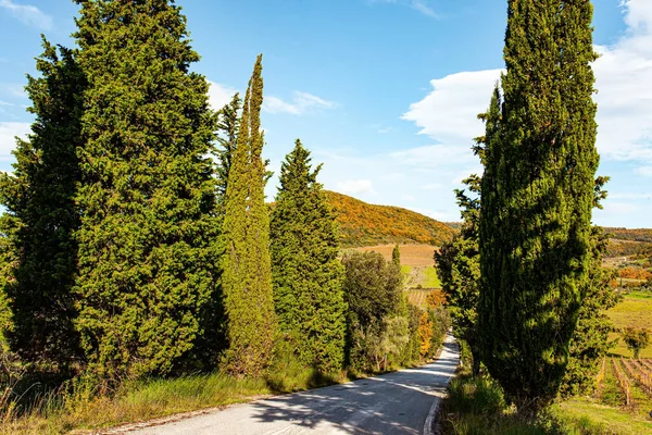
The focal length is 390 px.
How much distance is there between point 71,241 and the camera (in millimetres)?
9320

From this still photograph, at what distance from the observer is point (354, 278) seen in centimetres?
3538

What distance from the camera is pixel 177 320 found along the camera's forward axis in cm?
1080

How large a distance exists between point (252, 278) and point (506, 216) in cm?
935

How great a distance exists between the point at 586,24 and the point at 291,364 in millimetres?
18107

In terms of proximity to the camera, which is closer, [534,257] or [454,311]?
[534,257]

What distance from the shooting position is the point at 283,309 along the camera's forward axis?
2509 centimetres

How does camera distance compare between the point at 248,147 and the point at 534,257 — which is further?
the point at 248,147

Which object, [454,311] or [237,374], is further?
[454,311]

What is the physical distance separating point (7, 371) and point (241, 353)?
6.62 m

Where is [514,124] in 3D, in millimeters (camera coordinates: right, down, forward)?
(4375, -2156, 9117)

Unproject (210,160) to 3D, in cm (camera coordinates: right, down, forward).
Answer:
(-416, -205, 1413)

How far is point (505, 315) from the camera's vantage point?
8.47 m

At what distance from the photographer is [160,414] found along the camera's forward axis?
7754 millimetres

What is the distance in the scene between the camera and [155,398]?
8.36 m

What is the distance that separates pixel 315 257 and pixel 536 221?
17771 millimetres

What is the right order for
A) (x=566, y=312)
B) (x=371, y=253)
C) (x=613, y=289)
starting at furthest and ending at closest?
1. (x=371, y=253)
2. (x=613, y=289)
3. (x=566, y=312)

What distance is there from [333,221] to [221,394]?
16.9 metres

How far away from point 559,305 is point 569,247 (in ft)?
3.95

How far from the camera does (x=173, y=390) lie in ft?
30.0

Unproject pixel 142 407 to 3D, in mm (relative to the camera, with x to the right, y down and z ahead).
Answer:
(-3581, 3708, 7684)

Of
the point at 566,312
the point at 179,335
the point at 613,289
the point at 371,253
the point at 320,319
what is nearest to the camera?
the point at 566,312

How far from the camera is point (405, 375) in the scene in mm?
30797
